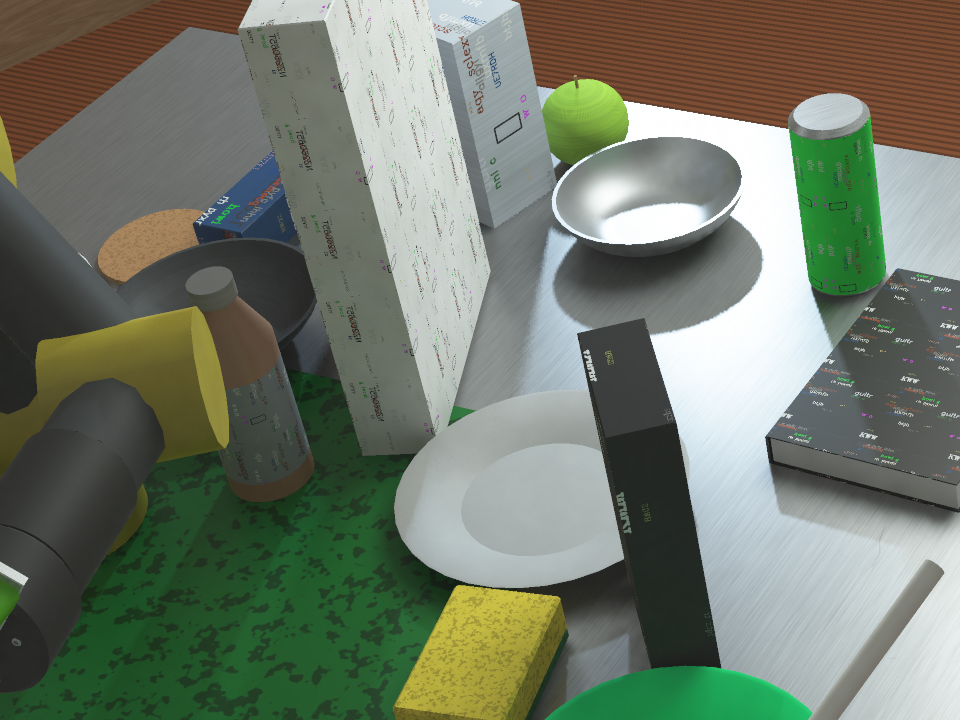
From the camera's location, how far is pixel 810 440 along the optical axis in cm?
136.0

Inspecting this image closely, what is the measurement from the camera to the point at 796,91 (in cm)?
343.1

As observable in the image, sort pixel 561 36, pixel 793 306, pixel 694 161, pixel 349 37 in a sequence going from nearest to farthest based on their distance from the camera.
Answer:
pixel 349 37 → pixel 793 306 → pixel 694 161 → pixel 561 36

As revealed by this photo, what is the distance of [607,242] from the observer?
1552 millimetres

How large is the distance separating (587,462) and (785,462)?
0.411ft

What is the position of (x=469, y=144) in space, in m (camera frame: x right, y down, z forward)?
(-0.008, -0.157, 1.618)

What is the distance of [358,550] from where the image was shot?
4.564 ft

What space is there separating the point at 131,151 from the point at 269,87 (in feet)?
1.93

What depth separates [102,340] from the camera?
117.8 cm

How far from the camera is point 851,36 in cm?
353.1

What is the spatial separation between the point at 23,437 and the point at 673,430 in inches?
17.76

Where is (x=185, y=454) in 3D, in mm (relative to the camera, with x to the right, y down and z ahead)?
(-158, 51, 1193)

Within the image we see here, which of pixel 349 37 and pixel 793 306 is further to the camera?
pixel 793 306

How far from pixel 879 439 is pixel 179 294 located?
1.830 feet

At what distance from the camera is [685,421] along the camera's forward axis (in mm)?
1434

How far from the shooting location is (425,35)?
1.47 meters

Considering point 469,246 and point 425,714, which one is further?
point 469,246

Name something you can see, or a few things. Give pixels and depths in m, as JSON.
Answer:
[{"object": "box", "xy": [375, 201], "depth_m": 1.340}, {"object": "bottle", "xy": [253, 394], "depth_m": 1.398}]
